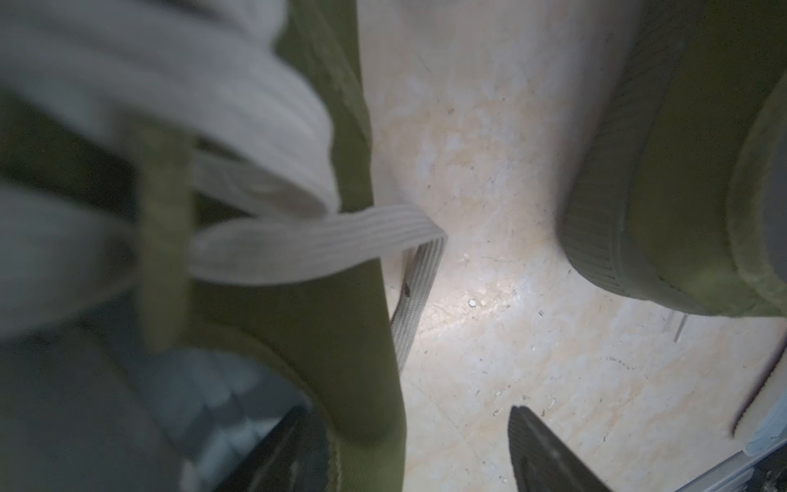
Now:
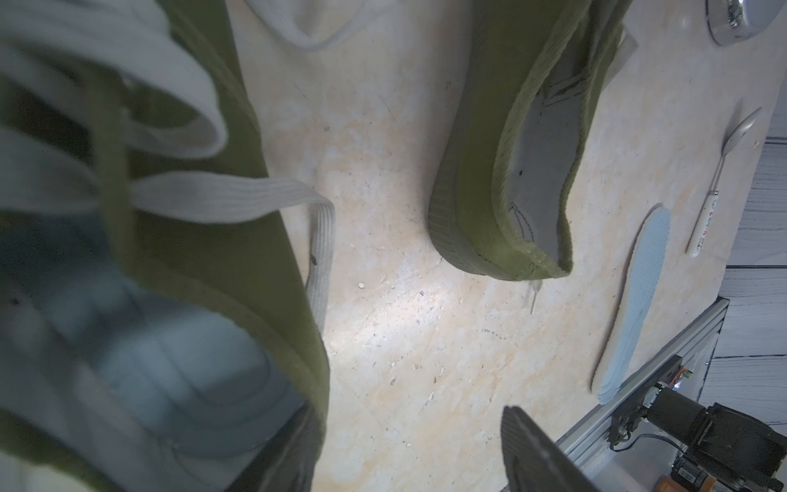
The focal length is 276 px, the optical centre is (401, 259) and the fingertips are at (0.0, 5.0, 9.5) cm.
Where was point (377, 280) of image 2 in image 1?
[491, 297]
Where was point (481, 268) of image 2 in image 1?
[650, 293]
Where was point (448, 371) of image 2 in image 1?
[560, 404]
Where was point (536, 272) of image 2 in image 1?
[759, 308]
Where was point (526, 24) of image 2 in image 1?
out of view
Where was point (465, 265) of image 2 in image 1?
[622, 287]
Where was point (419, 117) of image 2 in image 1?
[564, 88]
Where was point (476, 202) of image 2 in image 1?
[689, 206]
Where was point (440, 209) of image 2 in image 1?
[594, 212]
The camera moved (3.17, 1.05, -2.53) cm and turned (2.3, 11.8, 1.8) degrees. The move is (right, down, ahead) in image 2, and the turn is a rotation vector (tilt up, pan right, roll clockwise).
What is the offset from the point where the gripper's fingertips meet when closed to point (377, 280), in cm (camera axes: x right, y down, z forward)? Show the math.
Same point in image 1: (491, 297)
Lens distortion: small
Corrected for the turn = (491, 297) rotated by (-2.3, -11.8, -1.8) degrees = (433, 305)
Parallax in x = 433 − 377 = 56 px
Pixels from centre = 433 − 401 = 32 px
Depth = (focal length × move right − pixels from centre × move ahead) ÷ parallax = (276 × 3.17 − 32 × (-2.53)) ÷ 56 = (874.92 − (-80.96)) ÷ 56 = 955.88 ÷ 56 = 17.1 cm
Right of the camera = (x − centre x) × depth ÷ focal length = (377 − 401) × 17.1 ÷ 276 = -1.5 cm
Down from the camera = (y − centre y) × depth ÷ focal length = (280 − 259) × 17.1 ÷ 276 = 1.3 cm
From the fingertips = (right, down, depth) − fingertips = (-1.5, 1.3, 17.1) − (0.0, 5.0, 9.5) = (-1.5, -3.7, 7.6) cm
Between the fingers? no
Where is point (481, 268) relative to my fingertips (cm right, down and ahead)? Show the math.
Same point in image 1: (650, 293)
Lens distortion: small
Corrected for the turn = (650, 293) rotated by (-2.3, -11.8, -1.8) degrees = (564, 293)
Parallax in x = 564 − 481 = 83 px
Pixels from centre = 564 − 401 = 163 px
Depth = (focal length × move right − pixels from centre × move ahead) ÷ parallax = (276 × 3.17 − 163 × (-2.53)) ÷ 83 = (874.92 − (-412.39)) ÷ 83 = 1287.31 ÷ 83 = 15.5 cm
Right of the camera = (x − centre x) × depth ÷ focal length = (481 − 401) × 15.5 ÷ 276 = 4.5 cm
Down from the camera = (y − centre y) × depth ÷ focal length = (268 − 259) × 15.5 ÷ 276 = 0.5 cm
From the fingertips = (right, down, depth) − fingertips = (4.5, 0.5, 15.5) − (0.0, 5.0, 9.5) = (4.5, -4.5, 6.0) cm
Between the fingers? no
